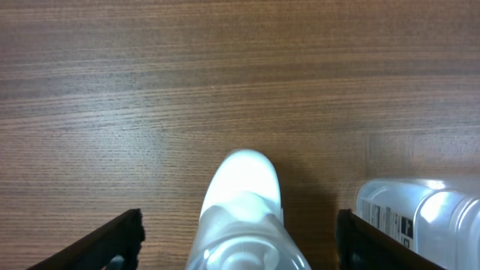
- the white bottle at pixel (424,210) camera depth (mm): 120
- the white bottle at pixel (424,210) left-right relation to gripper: right
